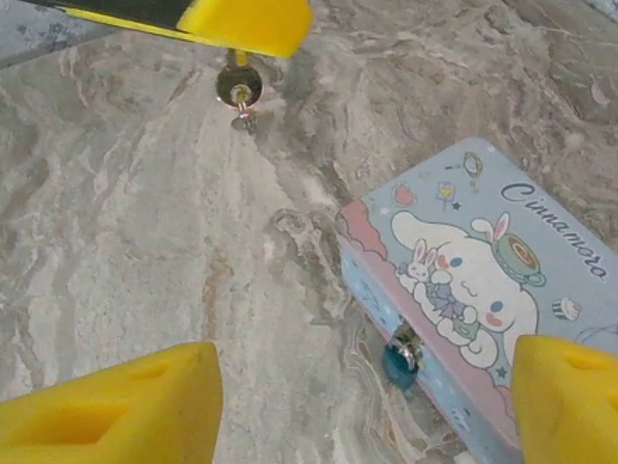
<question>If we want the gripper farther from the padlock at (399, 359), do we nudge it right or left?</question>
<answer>left</answer>
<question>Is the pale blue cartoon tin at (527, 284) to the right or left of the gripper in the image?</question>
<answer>right</answer>
